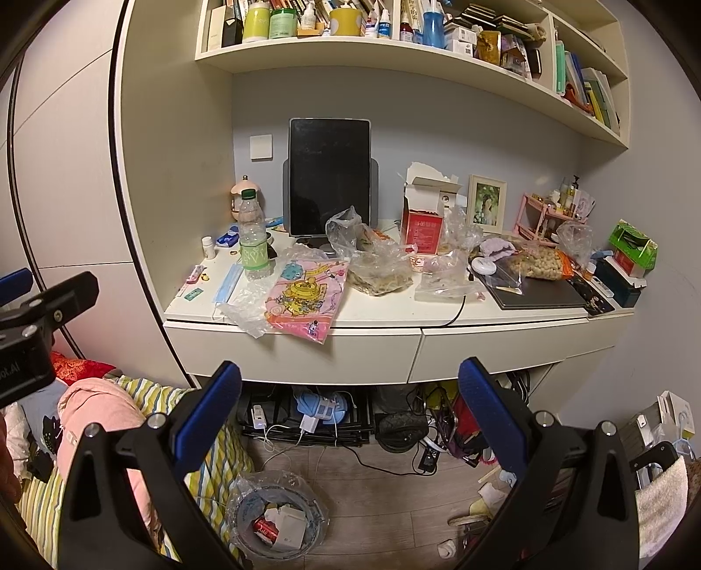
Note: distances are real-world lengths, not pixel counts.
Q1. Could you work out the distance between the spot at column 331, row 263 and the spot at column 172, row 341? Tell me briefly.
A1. I'd say 16.7 in.

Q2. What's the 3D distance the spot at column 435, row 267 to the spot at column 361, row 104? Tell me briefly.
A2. Looks like 24.8 in.

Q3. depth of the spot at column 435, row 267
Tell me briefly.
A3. Maybe 26.5 in.

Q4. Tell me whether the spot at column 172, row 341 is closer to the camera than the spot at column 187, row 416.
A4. nope

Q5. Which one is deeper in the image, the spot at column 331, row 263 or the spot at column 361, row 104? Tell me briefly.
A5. My answer is the spot at column 361, row 104.

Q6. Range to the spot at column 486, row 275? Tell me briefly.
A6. Close to 25.8 in.

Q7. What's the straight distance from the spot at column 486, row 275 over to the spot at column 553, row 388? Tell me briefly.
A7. That's roughly 25.7 in.

